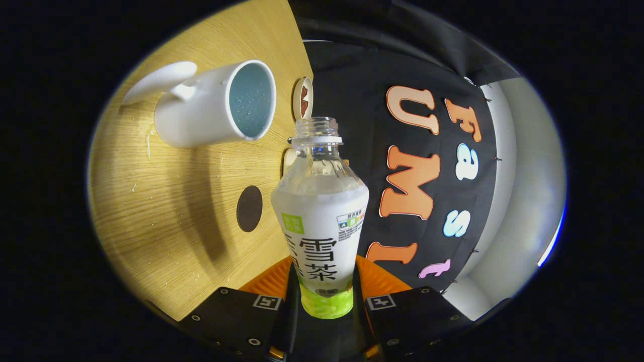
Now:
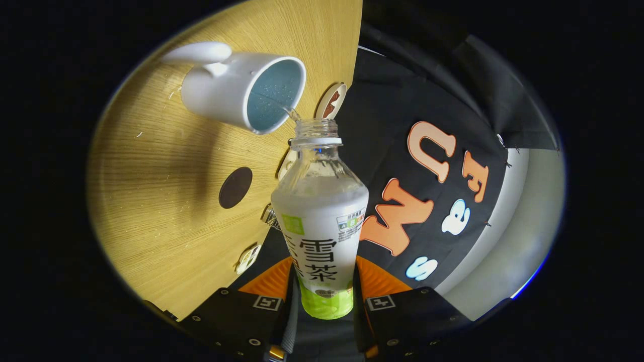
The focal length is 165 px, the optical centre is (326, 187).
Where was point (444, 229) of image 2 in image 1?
[460, 177]
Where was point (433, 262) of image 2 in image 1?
[465, 213]
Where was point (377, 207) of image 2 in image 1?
[388, 178]
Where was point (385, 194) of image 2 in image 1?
[390, 163]
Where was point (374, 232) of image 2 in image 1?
[396, 203]
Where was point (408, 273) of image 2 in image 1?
[446, 232]
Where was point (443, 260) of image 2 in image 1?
[473, 208]
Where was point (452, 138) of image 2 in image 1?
[426, 92]
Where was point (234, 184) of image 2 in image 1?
[247, 206]
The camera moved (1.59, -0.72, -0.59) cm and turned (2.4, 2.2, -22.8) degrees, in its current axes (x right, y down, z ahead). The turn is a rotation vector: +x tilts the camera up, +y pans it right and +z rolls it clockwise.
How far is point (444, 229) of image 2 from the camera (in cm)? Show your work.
Same point in image 1: (460, 177)
Lens distortion: too large to triangulate
Estimated depth ≈ 76.8 cm
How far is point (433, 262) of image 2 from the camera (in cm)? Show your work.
Same point in image 1: (465, 213)
Lens distortion: too large to triangulate
Estimated depth ≈ 78.4 cm
